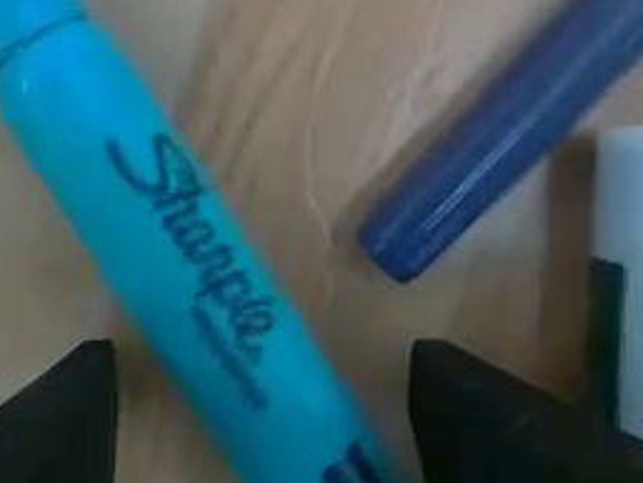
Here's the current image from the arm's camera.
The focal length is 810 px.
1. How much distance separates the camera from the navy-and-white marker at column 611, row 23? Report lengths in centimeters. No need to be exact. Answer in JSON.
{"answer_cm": 10}
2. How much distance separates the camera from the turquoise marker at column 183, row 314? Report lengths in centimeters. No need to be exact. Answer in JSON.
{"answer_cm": 9}
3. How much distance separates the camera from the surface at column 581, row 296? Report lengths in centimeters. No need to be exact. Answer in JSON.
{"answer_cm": 11}
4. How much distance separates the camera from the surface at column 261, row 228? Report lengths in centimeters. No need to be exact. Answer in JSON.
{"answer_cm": 11}
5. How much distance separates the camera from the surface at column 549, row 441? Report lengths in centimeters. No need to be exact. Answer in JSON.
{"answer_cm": 8}
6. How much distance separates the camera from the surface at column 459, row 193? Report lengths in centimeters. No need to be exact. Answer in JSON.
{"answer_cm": 10}
